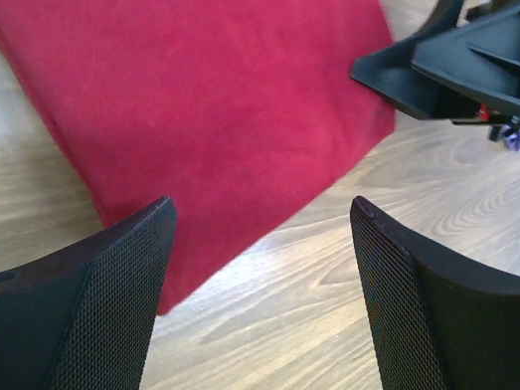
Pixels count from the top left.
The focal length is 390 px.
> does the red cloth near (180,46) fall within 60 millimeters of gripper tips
No.
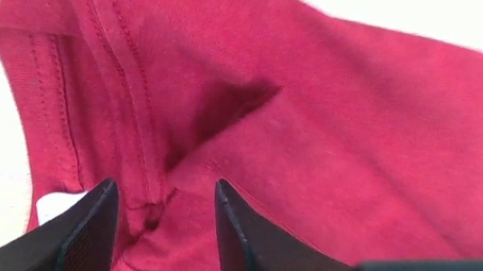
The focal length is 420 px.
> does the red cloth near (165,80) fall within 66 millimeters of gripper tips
Yes.
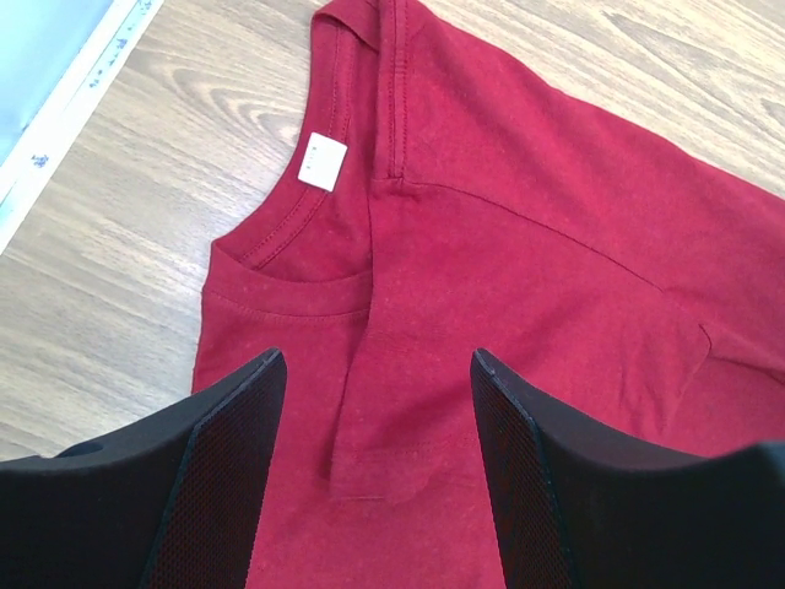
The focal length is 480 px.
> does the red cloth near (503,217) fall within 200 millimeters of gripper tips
Yes.
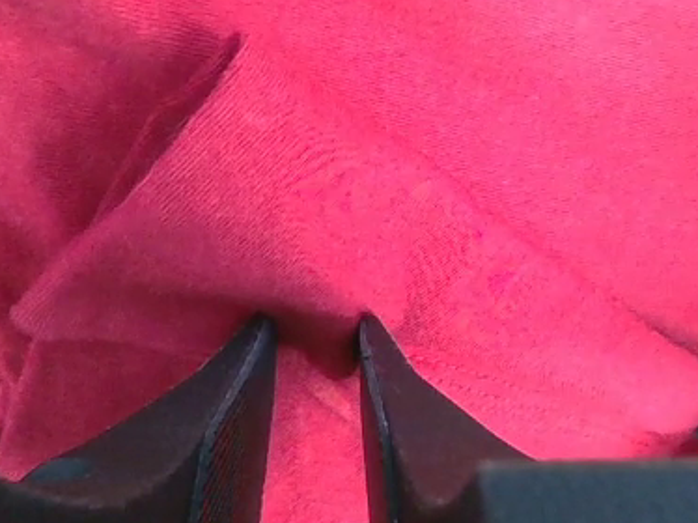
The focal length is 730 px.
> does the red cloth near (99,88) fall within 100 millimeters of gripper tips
Yes.
